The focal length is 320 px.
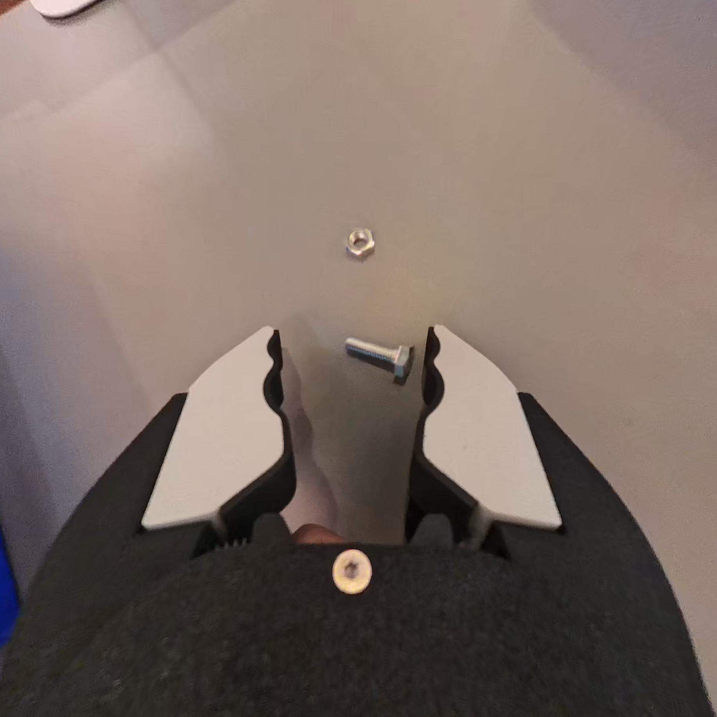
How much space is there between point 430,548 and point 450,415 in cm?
3.7

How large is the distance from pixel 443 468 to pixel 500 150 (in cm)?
16.2

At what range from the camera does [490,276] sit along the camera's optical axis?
0.14 m

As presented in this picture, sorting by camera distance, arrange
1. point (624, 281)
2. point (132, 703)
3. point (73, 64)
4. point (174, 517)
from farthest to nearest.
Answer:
point (73, 64)
point (624, 281)
point (174, 517)
point (132, 703)

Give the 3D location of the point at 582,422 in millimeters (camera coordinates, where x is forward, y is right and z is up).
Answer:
(130, 92, -26)

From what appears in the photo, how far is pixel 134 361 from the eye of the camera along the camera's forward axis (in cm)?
16.3

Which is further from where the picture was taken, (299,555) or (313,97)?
(313,97)

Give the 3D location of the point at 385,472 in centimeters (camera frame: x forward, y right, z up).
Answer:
(13.8, 1.2, -4.9)

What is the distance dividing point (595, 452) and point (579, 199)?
113mm

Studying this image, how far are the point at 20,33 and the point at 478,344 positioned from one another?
377 millimetres

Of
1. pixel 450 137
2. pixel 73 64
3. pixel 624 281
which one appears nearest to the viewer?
pixel 624 281

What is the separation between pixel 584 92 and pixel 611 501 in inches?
7.63

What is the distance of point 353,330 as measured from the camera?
150 millimetres

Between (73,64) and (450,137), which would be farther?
(73,64)

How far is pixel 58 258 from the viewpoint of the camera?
0.592 feet

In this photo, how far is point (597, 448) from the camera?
128 mm

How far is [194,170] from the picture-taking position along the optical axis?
178 mm

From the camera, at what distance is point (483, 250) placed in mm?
148

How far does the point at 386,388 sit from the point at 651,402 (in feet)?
0.35

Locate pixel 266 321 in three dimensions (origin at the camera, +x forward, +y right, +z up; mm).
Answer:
(157, -45, 19)

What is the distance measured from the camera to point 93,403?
0.16 metres

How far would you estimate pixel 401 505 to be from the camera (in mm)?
135

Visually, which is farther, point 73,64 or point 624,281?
point 73,64
